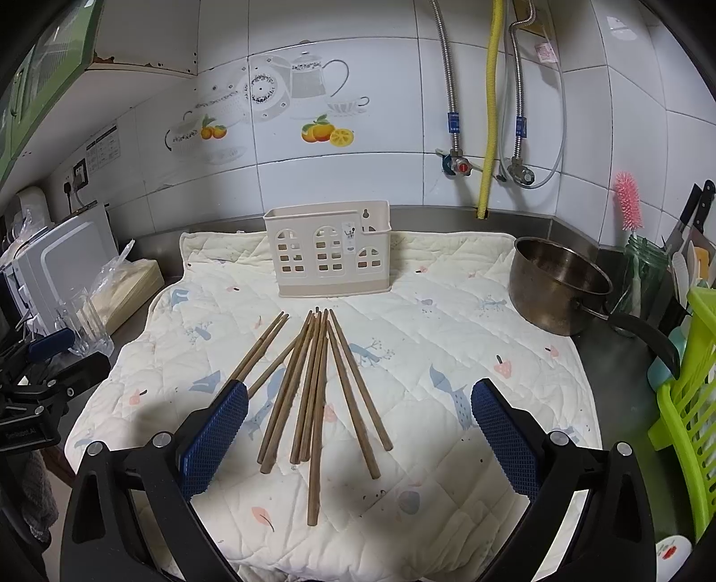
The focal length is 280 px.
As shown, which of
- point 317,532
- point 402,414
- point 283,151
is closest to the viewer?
point 317,532

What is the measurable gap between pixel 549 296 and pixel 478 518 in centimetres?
29.6

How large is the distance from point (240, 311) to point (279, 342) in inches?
4.62

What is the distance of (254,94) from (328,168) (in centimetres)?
22.8

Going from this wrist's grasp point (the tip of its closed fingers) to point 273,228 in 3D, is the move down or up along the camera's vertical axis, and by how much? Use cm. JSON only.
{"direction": "up", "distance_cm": 15.3}

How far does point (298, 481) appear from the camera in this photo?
0.203 metres

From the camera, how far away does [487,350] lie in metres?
0.328

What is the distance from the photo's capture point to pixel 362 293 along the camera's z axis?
1.506 ft

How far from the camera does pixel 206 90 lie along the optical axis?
380 mm

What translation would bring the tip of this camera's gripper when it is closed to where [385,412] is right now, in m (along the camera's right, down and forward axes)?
(0.028, 0.074, 0.138)

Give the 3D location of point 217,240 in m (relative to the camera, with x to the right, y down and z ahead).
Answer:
(-0.297, -0.135, 0.522)

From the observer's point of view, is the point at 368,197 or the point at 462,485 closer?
the point at 462,485

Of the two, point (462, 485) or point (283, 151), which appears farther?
point (283, 151)

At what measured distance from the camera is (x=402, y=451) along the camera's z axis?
0.226 metres

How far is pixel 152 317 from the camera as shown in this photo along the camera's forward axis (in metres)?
0.411

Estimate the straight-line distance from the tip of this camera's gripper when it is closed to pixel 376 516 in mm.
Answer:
142

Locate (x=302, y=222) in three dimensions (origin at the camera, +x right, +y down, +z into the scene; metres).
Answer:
(-0.081, -0.120, 0.389)

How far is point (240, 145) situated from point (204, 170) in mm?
104

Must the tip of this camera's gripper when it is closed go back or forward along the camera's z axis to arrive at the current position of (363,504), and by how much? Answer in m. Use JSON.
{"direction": "forward", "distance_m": 0.054}

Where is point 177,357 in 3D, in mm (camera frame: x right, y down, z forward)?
(-267, 79, 340)

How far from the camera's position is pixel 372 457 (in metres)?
0.220

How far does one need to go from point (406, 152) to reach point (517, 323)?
0.367m

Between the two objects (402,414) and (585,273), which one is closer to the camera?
(402,414)

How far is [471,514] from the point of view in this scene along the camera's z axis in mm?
163

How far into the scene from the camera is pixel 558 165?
42.8 centimetres

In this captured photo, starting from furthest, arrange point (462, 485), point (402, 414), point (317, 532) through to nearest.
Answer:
point (402, 414) > point (462, 485) > point (317, 532)

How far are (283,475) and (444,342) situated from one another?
0.253 m
